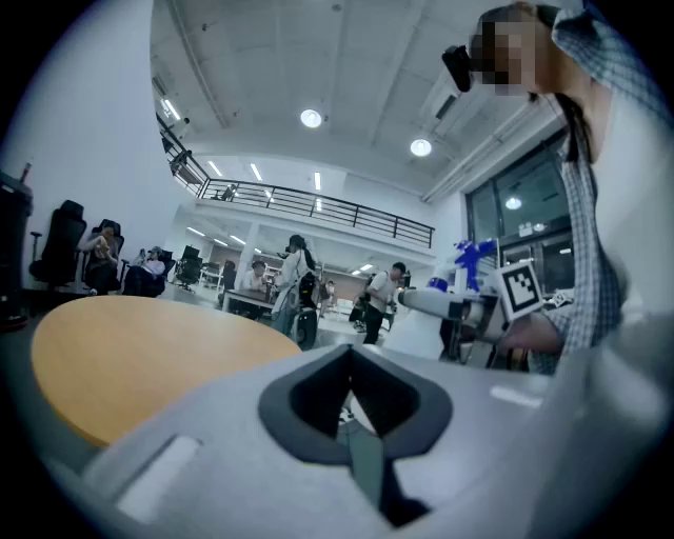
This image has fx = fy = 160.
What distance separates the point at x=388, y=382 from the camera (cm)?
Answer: Approximately 6.5 cm.
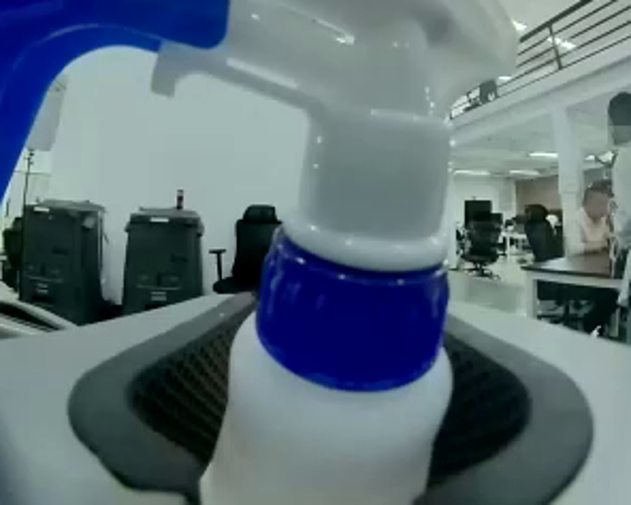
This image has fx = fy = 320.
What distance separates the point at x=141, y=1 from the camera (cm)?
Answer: Approximately 5.2 cm.
